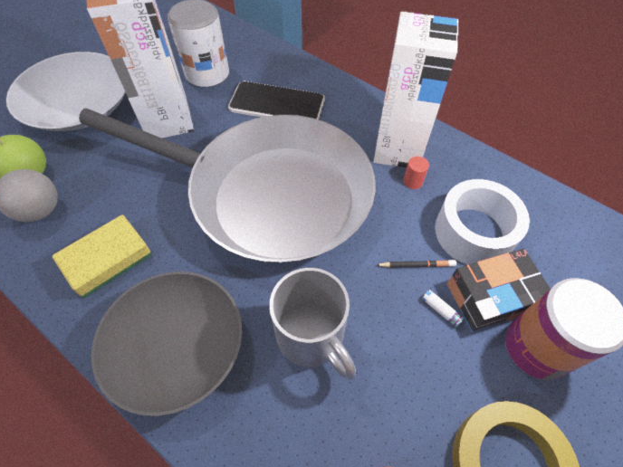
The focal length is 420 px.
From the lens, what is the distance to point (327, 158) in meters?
0.621

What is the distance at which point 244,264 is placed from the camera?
536 millimetres

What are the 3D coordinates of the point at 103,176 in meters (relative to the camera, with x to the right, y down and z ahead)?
(-0.294, -0.082, 0.611)

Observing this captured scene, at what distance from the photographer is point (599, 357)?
1.243ft

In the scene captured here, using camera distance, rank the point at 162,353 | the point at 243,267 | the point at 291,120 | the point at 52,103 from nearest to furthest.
the point at 162,353 → the point at 243,267 → the point at 291,120 → the point at 52,103

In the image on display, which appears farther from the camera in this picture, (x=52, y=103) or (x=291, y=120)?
(x=52, y=103)

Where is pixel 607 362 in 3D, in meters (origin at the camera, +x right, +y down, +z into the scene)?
(0.334, 0.146, 0.469)

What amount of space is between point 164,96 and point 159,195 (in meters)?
0.136

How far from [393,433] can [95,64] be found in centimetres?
70.1

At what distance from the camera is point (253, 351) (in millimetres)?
478

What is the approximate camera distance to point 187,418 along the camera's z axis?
44.2 cm

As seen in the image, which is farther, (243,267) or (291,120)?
(291,120)

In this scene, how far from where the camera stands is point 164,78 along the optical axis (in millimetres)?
568

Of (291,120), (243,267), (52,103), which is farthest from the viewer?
(52,103)

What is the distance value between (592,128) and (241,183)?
147.9cm

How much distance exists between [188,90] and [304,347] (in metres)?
0.499

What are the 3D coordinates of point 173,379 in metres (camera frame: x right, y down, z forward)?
(-0.147, 0.156, 0.458)

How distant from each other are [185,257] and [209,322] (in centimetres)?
9.8

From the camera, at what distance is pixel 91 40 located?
776 millimetres

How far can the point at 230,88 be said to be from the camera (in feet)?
2.329

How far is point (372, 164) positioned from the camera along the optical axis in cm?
62.3

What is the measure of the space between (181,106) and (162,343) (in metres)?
0.333
